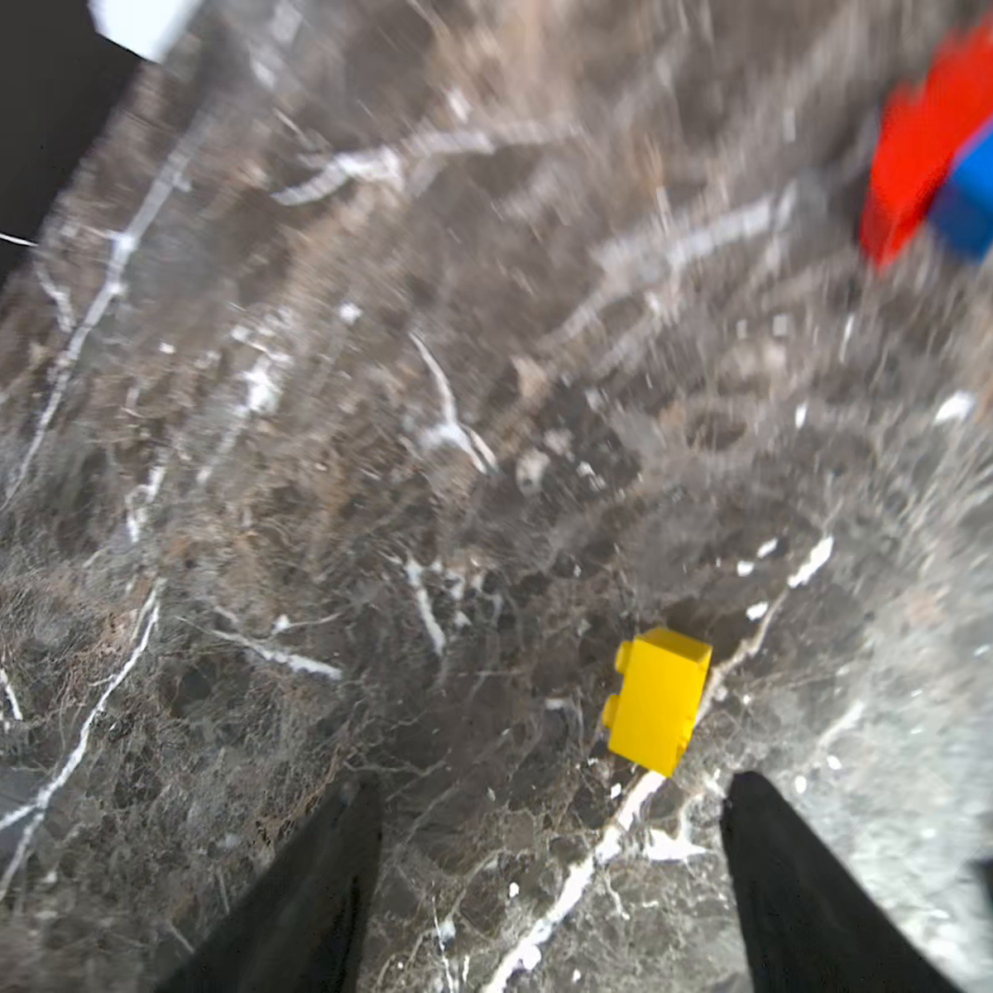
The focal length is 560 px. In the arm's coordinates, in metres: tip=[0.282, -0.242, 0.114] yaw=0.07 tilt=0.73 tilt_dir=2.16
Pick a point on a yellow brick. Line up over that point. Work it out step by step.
Yellow brick: pixel (656, 701)
Going straight down, the gripper lands at: (645, 703)
Error right in the picture ≈ 0.003 m
Error up in the picture ≈ 0.001 m
Picture right, in the arm's axes = (cos(yaw), sin(yaw)) = (cos(0.07), sin(0.07)) = (0.998, 0.070)
Picture up, in the arm's axes = (-sin(yaw), cos(yaw)) = (-0.070, 0.998)
Move = error right × picture right + error up × picture up = 0.003 × (0.998, 0.070) + 0.001 × (-0.070, 0.998) = (0.003, 0.001) m
Target = tip + move = (0.282, -0.242) + (0.003, 0.001) = (0.285, -0.241) m
Length of the move = √(0.003² + 0.001²) = 0.003 m
Lined up before the move (within 0.02 m)? 0.003 < 0.02, so yes
